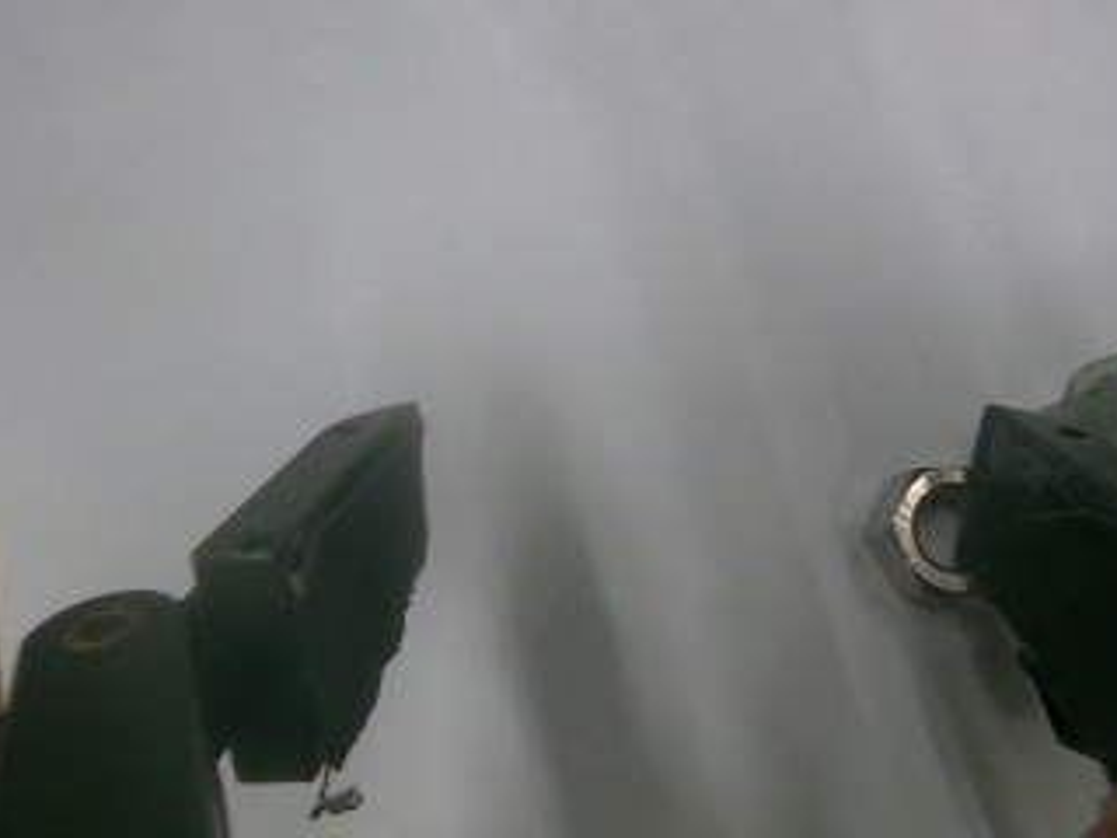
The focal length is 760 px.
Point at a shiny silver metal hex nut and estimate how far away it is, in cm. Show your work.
Location: (923, 487)
Endpoints: (915, 469), (919, 595)
Span in pixels = √((919 − 915)² + (595 − 469)²) = 126 px
True span ≈ 2.1 cm
Distance = focal length × true span / span in pixels = 760 × 2.1 / 126 = 12.7 cm
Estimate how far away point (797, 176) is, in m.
0.149
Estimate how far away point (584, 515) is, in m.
0.136
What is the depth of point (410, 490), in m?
0.092
